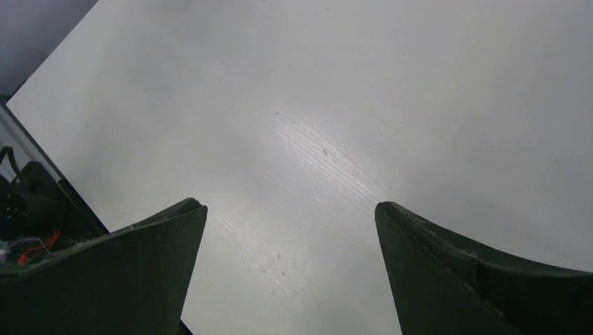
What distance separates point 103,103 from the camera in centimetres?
50.1

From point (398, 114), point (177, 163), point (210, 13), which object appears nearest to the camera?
point (398, 114)

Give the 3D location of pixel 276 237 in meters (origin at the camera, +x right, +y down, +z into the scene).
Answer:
(-0.024, 0.096, 0.405)

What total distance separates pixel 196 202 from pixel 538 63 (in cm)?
45.5

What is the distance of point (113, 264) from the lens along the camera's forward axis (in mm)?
75

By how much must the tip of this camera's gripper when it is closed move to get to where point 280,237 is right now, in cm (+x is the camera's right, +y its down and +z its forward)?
(-1.5, 7.8, 25.5)

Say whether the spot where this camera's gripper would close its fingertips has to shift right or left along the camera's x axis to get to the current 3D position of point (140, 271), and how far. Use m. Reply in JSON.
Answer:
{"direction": "left", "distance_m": 0.043}

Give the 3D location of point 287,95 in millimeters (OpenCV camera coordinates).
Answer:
(-9, -103, 438)

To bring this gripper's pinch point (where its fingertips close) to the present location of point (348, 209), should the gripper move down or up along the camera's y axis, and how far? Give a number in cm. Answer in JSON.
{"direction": "down", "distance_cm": 3.8}

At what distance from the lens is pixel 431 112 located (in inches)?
15.53

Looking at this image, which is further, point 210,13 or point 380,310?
point 210,13

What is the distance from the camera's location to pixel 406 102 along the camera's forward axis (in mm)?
403

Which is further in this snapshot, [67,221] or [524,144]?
[67,221]

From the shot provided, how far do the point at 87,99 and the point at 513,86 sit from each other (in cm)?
64.5

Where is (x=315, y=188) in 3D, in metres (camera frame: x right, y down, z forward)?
(0.028, 0.029, 0.407)

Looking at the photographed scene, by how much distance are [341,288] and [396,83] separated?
281 mm

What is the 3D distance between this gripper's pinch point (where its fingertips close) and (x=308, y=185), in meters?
0.26

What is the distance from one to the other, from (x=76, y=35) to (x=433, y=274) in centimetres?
68.2

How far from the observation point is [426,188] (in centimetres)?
37.9

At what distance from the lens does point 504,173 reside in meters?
0.36

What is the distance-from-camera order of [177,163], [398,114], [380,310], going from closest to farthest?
[380,310] → [398,114] → [177,163]

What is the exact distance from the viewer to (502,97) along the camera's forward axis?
1.248ft

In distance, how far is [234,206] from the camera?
1.394ft

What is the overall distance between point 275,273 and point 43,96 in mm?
513

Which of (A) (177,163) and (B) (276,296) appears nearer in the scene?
(B) (276,296)

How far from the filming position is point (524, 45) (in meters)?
0.39

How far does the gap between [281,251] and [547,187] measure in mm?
332
